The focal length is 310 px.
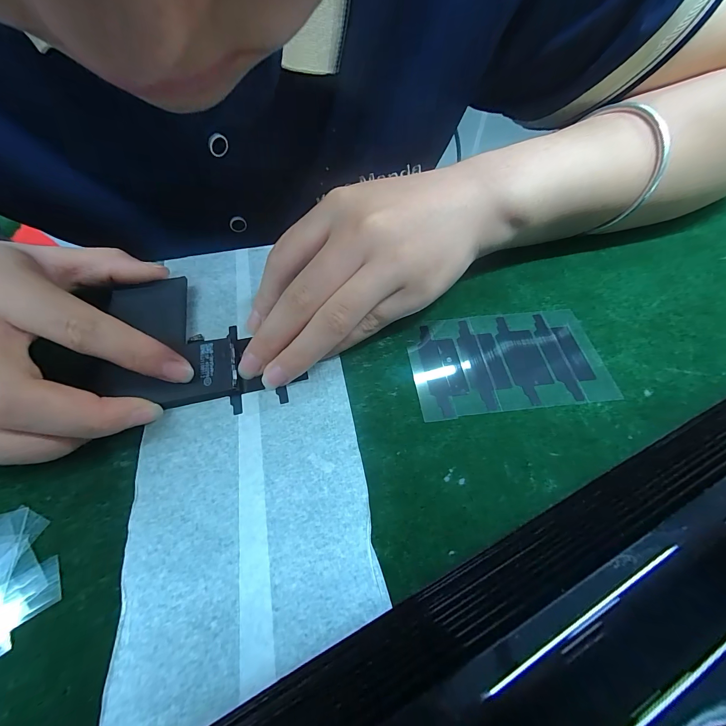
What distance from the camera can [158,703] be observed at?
94 millimetres

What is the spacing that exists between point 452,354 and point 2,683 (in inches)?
7.78

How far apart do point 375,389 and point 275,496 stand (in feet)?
0.207

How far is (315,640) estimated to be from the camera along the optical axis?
10.2 cm

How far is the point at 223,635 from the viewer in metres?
0.102

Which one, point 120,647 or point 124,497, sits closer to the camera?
point 120,647

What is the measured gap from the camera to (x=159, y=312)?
163 mm

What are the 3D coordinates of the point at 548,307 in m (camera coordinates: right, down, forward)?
(0.104, -0.031, 0.175)

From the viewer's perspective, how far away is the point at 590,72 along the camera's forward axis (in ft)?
0.567

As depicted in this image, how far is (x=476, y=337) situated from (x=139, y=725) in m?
0.187

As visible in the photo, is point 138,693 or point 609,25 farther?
point 609,25

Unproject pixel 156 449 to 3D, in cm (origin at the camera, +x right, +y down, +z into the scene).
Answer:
(-8.9, 3.7, 13.4)

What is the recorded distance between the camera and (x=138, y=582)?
0.359 ft

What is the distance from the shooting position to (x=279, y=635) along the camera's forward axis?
0.102 meters

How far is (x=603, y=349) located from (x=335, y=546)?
0.521 feet

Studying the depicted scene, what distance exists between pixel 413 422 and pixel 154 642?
117 mm

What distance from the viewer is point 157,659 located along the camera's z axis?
0.099m

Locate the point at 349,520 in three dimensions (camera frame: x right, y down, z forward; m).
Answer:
(-0.005, 0.061, 0.120)

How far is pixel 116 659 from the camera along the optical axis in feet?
0.323

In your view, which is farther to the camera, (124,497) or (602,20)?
(602,20)

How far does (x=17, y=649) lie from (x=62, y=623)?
0.013m
